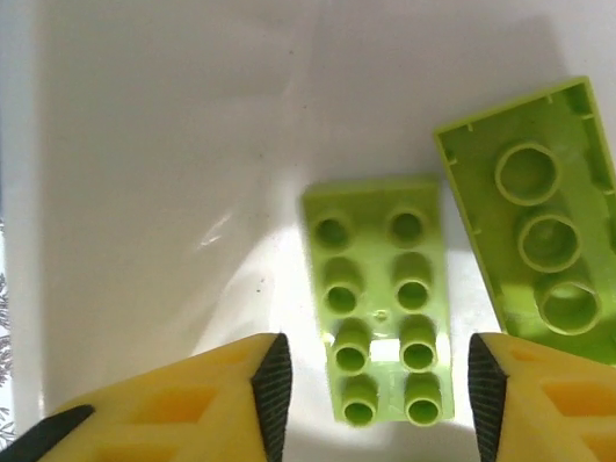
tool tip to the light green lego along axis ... 17 millimeters
